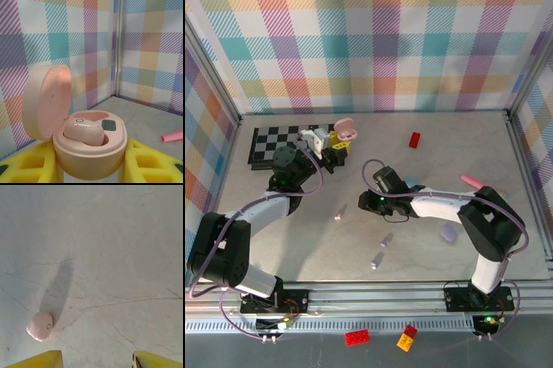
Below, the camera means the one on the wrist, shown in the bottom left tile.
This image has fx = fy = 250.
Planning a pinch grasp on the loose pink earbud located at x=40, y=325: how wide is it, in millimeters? About 17mm
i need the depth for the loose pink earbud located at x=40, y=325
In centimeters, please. About 17.3cm
